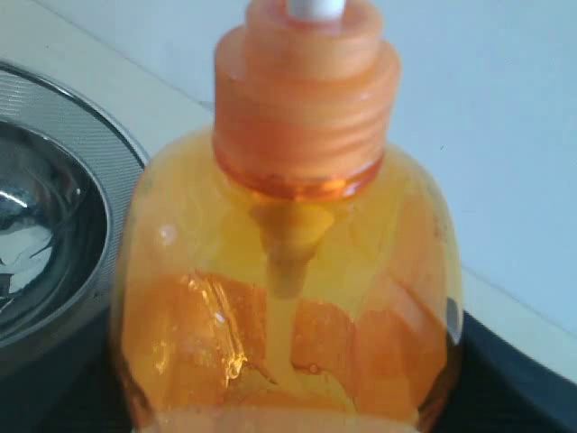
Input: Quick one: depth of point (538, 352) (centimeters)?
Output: Roughly 42.4 centimeters from the viewpoint.
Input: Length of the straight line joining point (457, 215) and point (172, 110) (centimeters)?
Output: 29.5 centimeters
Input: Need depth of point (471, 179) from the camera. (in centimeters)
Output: Somewhere near 41.3 centimeters.
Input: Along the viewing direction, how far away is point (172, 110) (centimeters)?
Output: Point (172, 110) sits about 42.3 centimeters away.
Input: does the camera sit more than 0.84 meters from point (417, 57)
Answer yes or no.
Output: No
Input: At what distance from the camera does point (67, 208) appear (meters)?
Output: Close to 0.248 meters.
